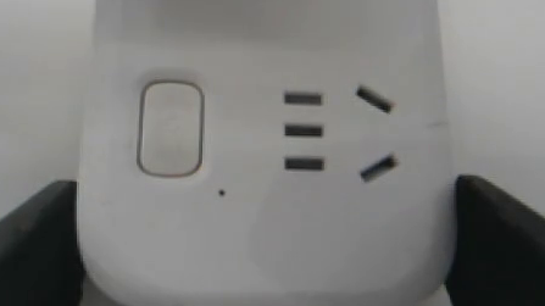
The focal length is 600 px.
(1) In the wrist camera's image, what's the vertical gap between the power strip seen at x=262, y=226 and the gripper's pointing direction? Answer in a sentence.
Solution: On the wrist cam picture, the power strip seen at x=262, y=226 is away from where the fingers aim, vertically, by 0.5 inches up.
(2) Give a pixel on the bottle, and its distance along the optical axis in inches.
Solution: This image doesn't seem to have a bottle in it.
